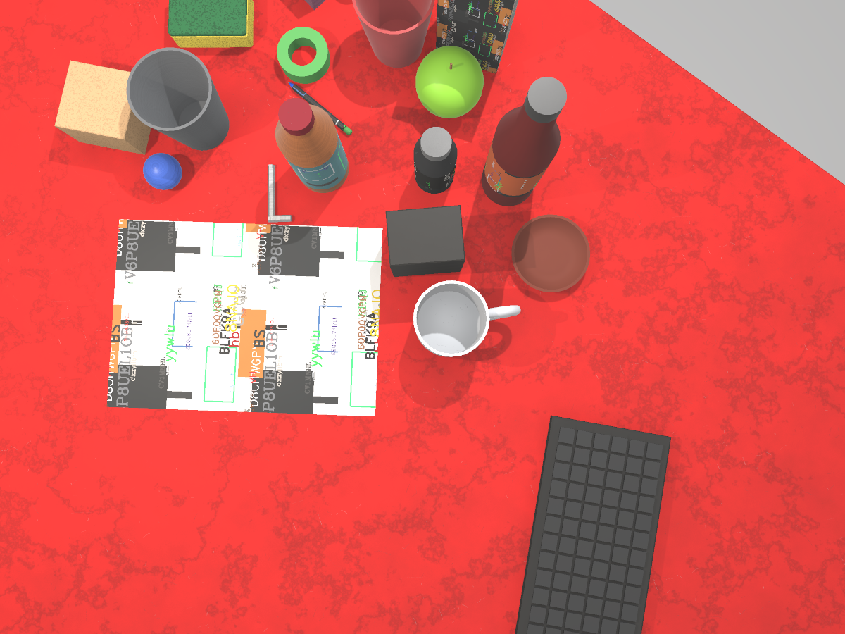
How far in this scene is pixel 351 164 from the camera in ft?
2.366

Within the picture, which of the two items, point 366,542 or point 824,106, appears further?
point 824,106

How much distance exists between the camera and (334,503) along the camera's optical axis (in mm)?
696

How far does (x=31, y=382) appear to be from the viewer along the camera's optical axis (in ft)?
2.316

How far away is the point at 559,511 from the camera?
2.226 feet

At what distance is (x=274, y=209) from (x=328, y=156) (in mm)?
127

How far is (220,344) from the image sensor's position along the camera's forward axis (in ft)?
2.322

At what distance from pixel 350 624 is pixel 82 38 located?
0.724m

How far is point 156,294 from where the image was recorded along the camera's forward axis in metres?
0.712

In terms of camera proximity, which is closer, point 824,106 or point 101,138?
point 101,138

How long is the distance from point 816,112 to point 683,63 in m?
0.340

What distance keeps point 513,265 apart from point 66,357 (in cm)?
50.6

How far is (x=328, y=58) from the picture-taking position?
718 mm

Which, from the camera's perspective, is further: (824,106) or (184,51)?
(824,106)

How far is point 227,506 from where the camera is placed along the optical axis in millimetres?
696

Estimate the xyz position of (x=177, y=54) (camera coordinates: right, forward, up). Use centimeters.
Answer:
(-24.5, 63.6, 26.2)

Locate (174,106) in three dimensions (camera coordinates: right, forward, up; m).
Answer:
(-0.274, 0.706, 0.234)
